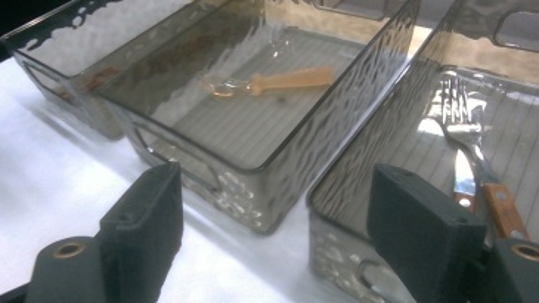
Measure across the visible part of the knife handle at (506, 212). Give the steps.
True size ≈ 1.5 cm
Endpoints: (494, 217), (516, 208)
Size in pixels = sqrt((516 - 494)^2 + (217 - 208)^2) = 24 px
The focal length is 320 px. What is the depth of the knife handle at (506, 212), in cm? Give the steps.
Distance from the camera = focal length * true size / size in pixels = 320 * 1.5 / 24 = 20.0 cm
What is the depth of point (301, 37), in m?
0.39
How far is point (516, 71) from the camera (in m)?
0.28
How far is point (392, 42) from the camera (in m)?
0.27
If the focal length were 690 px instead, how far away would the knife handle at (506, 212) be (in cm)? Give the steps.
Distance from the camera = focal length * true size / size in pixels = 690 * 1.5 / 24 = 43.1 cm
